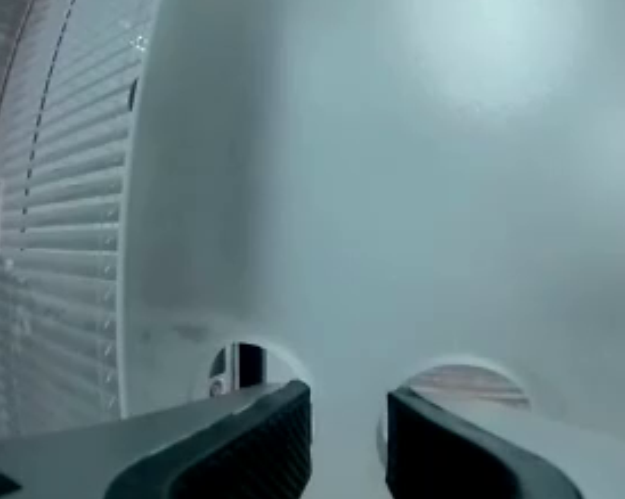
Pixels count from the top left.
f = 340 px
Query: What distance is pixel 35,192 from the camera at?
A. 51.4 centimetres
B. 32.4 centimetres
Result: B. 32.4 centimetres
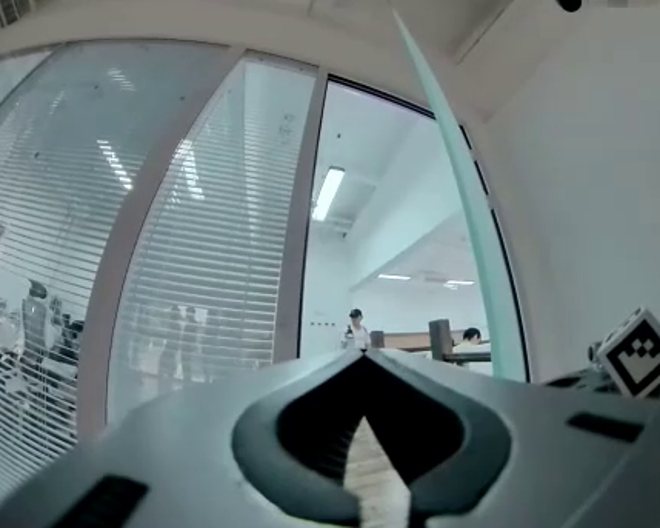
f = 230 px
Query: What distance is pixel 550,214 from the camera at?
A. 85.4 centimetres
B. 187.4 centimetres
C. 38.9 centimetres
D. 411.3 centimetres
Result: A. 85.4 centimetres
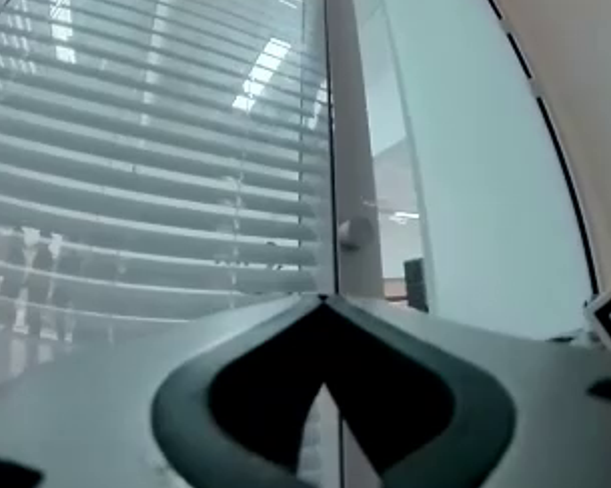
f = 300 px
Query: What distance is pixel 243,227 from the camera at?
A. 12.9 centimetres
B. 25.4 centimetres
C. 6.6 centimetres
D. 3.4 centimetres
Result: B. 25.4 centimetres
